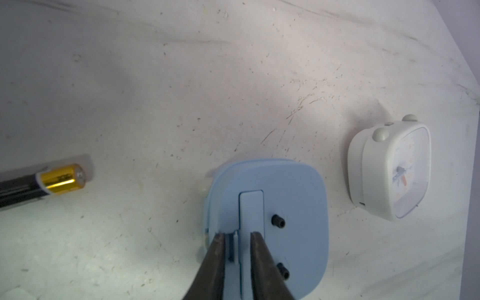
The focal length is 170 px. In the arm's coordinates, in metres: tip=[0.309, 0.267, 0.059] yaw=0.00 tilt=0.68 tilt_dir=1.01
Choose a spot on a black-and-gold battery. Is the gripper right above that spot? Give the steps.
Black-and-gold battery: at (64, 179)
Going straight down, the gripper lands at: (237, 241)
Gap right in the picture ≈ -0.088 m
Gap up in the picture ≈ 0.032 m
Picture right, in the arm's axes = (cos(yaw), sin(yaw)) = (cos(0.00), sin(0.00)) = (1.000, 0.000)
Picture up, in the arm's axes = (-sin(yaw), cos(yaw)) = (0.000, 1.000)
Move = gap right * picture right + gap up * picture up = -0.088 * (1.000, 0.000) + 0.032 * (0.000, 1.000) = (-0.088, 0.032) m
Goal = tip + move = (0.309, 0.267) + (-0.088, 0.032) = (0.221, 0.299) m
Length of the move = sqrt((-0.088)^2 + 0.032^2) = 0.094 m
Lined up (within 0.02 m)? 0.094 >= 0.02, so no
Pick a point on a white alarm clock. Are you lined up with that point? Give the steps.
White alarm clock: at (389, 149)
Going straight down, the gripper lands at: (237, 241)
Gap right in the picture ≈ 0.147 m
Gap up in the picture ≈ 0.055 m
Picture right, in the arm's axes = (cos(yaw), sin(yaw)) = (cos(0.00), sin(0.00)) = (1.000, 0.000)
Picture up, in the arm's axes = (-sin(yaw), cos(yaw)) = (0.000, 1.000)
Move = gap right * picture right + gap up * picture up = 0.147 * (1.000, 0.000) + 0.055 * (0.000, 1.000) = (0.147, 0.055) m
Goal = tip + move = (0.309, 0.267) + (0.147, 0.055) = (0.456, 0.322) m
Length of the move = sqrt(0.147^2 + 0.055^2) = 0.157 m
Lined up (within 0.02 m)? 0.157 >= 0.02, so no
